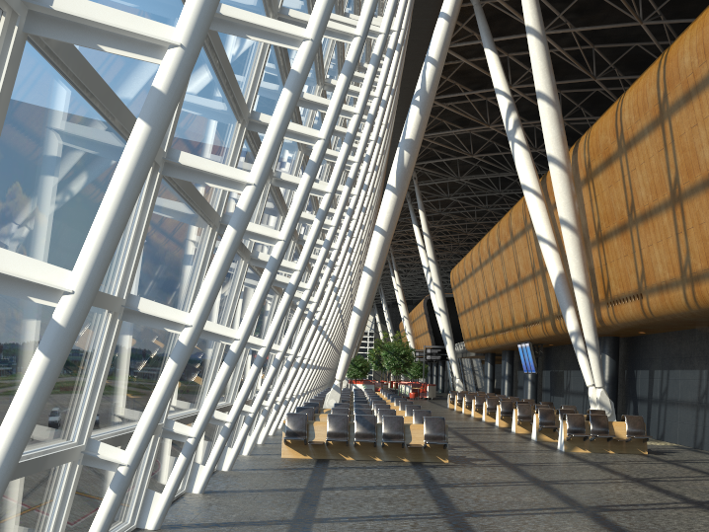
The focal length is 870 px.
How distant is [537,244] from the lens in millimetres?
30083

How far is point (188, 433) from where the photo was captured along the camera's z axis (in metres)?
8.95

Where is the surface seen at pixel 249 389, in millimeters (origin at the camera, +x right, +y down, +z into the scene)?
(-1422, 1662, 11632)

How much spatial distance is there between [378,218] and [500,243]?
1340cm

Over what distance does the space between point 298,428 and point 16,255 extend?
13354 mm

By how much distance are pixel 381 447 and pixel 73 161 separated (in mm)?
12609

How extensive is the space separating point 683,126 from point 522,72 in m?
31.2

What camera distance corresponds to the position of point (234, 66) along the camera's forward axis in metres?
8.40

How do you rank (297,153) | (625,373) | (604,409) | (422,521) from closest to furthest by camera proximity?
(422,521) < (297,153) < (604,409) < (625,373)

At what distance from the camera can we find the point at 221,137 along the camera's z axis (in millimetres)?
8616

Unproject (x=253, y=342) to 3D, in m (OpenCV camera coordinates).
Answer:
(-1.37, 1.03, 11.76)

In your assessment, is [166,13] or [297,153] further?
[297,153]

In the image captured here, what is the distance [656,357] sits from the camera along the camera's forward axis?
25163mm

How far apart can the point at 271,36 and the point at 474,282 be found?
128 feet

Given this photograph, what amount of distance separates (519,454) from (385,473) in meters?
5.29

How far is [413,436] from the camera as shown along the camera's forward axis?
1681 cm

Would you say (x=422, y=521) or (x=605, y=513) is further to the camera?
(x=605, y=513)

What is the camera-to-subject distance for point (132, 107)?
5773mm

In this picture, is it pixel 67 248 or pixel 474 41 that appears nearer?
pixel 67 248

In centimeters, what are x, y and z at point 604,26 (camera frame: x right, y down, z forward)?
(987, -936, 3655)

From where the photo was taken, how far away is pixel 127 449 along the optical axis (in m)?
6.23

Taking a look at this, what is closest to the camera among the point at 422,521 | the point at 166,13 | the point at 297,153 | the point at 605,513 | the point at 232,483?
the point at 166,13

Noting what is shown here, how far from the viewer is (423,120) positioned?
23747mm
